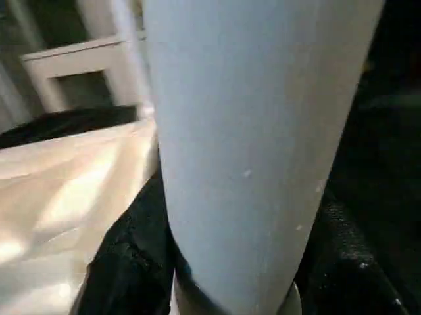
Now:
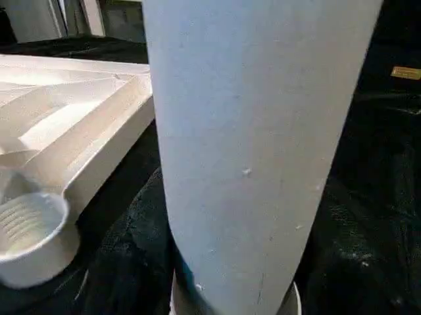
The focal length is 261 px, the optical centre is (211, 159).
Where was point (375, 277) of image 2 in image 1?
on the gripper
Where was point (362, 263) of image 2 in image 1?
on the gripper
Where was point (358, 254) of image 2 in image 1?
on the gripper
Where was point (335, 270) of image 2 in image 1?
on the gripper
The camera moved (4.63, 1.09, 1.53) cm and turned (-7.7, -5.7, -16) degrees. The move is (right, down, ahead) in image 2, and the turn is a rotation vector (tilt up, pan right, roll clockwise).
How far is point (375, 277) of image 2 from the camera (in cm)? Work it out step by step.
Same point in image 1: it moves with the camera, so can't triangulate
Depth ≈ 5.7 cm
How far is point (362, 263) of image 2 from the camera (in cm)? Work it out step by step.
Same point in image 1: it moves with the camera, so can't triangulate
Depth ≈ 6.0 cm
